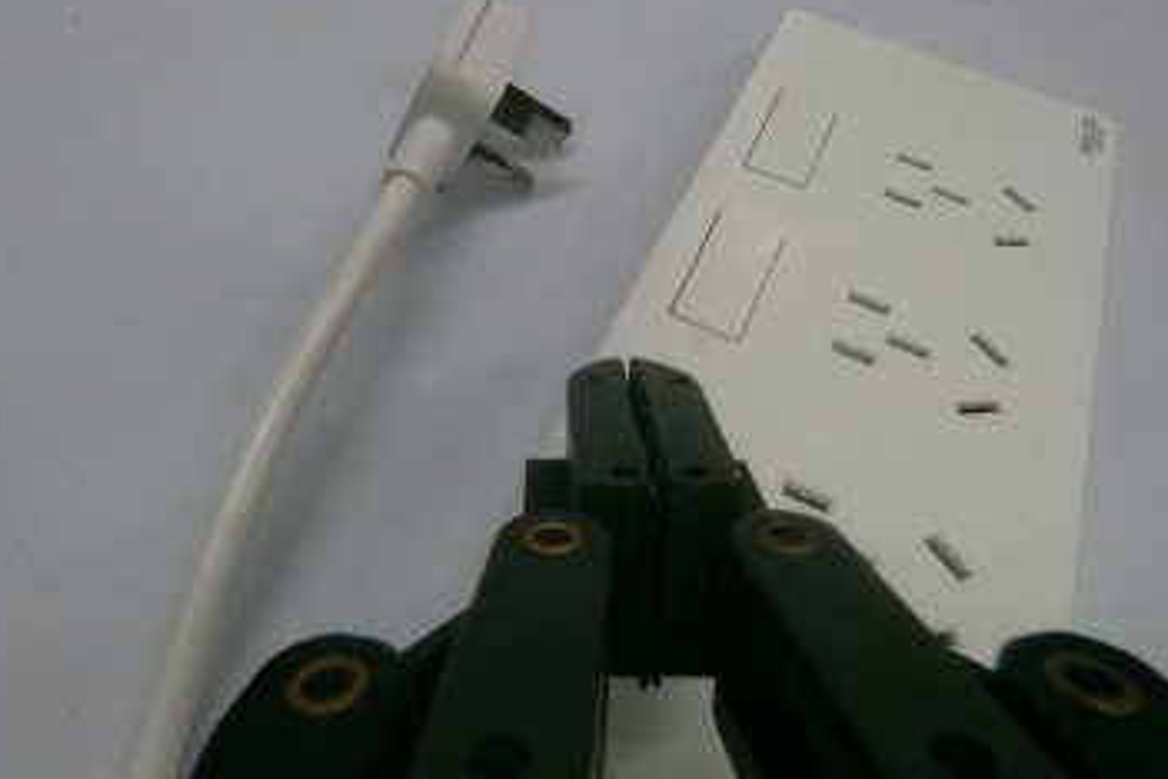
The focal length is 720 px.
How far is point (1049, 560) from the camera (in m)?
0.114
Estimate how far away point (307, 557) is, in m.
0.131
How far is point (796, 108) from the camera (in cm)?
16.4
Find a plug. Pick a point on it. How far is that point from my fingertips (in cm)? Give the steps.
Where the fingertips would meet: pixel (618, 421), depth ~ 11.2 cm
Plug: pixel (467, 98), depth ~ 15.1 cm
Ahead = object depth - fingertip depth = 15.1 - 11.2 = 3.9 cm
Right of the fingertips ~ -2.8 cm
Down from the fingertips ~ -6.5 cm
Distance = sqrt(ahead**2 + right**2 + down**2) = sqrt(3.9**2 + (-2.8)**2 + (-6.5)**2) = 8.1 cm
